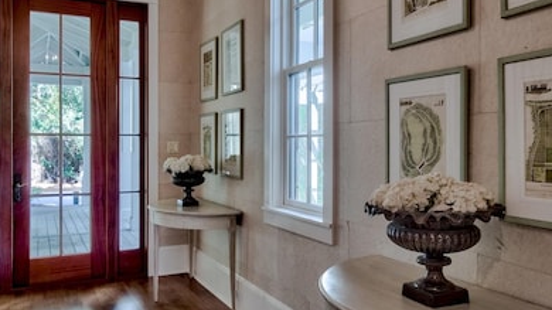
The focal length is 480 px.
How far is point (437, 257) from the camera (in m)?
1.460
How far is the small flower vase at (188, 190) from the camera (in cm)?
382.8
